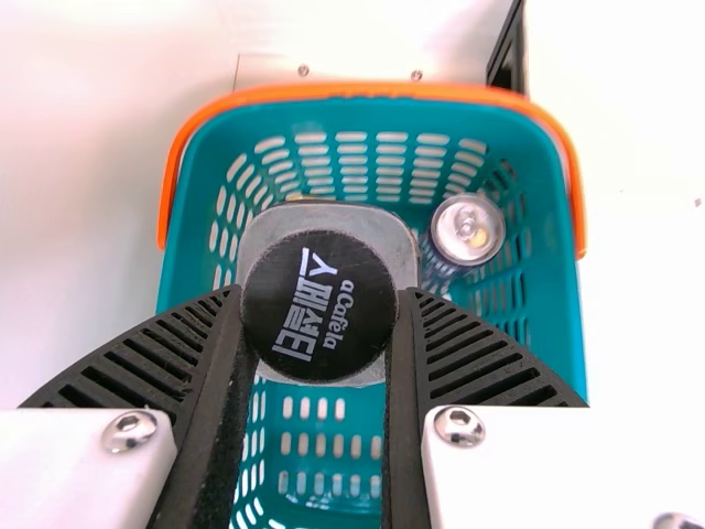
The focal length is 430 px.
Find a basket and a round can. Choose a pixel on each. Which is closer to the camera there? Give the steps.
Basket: pixel (400, 148), depth ≈ 36.8 cm
Round can: pixel (464, 237), depth ≈ 31.8 cm
Compare the depths: 31.8 < 36.8
Answer: round can
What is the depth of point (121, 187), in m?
0.357
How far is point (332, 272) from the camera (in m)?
0.105
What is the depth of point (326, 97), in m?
0.316
